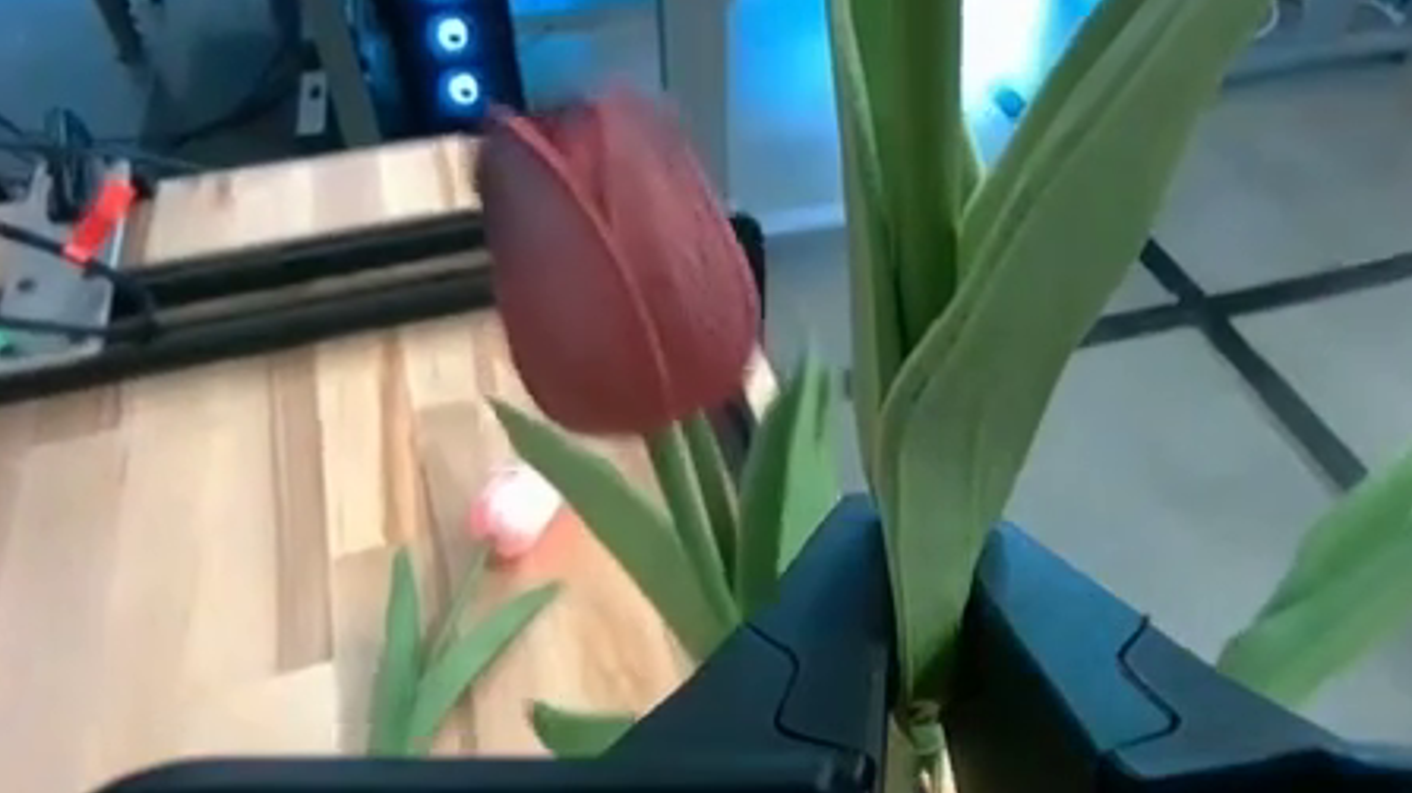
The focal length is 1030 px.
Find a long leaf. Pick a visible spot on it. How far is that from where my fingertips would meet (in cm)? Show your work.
Where the fingertips would meet: at (929, 547), depth ≈ 10.9 cm
Long leaf: at (491, 636), depth ≈ 42.9 cm
Forward = object depth - fingertip depth = 42.9 - 10.9 = 32.0 cm
Right of the fingertips ≈ -15.3 cm
Down from the fingertips ≈ 9.2 cm
Straight-line distance = √(forward² + right² + down²) = √(32.0² + (-15.3)² + 9.2²) = 36.6 cm
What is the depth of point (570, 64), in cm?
242.8
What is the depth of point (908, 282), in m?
0.09
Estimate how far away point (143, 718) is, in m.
0.40
